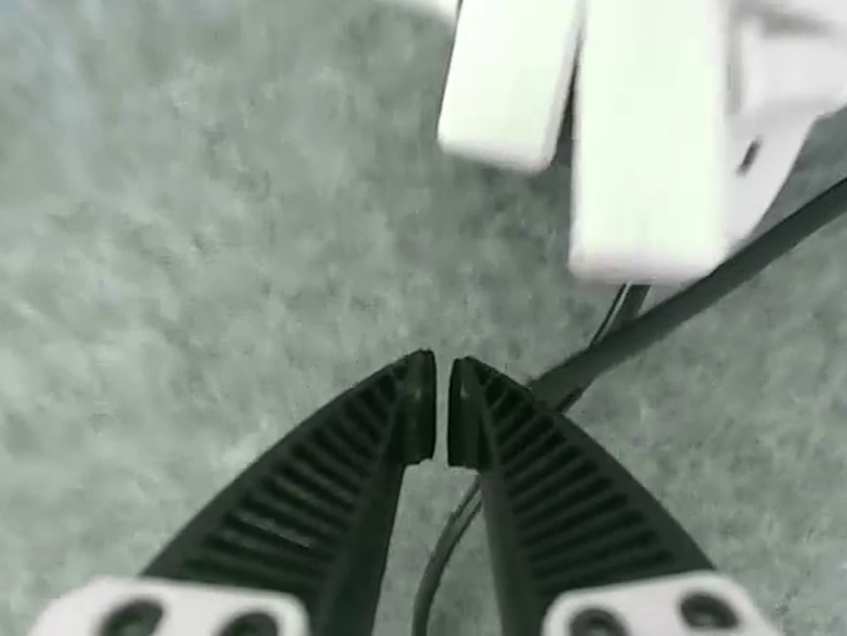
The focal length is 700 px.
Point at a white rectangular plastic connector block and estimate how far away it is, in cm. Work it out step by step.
Location: (649, 166)
Edge pixels: (577, 101), (724, 107)
Size in the image = √((724 - 577)² + (107 - 101)²) = 147 px
Actual size ≈ 2.1 cm
Depth = focal length · actual size / size in the image = 700 · 2.1 / 147 = 10.0 cm
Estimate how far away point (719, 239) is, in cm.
9.9
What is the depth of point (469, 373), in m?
0.121
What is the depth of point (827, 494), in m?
0.167
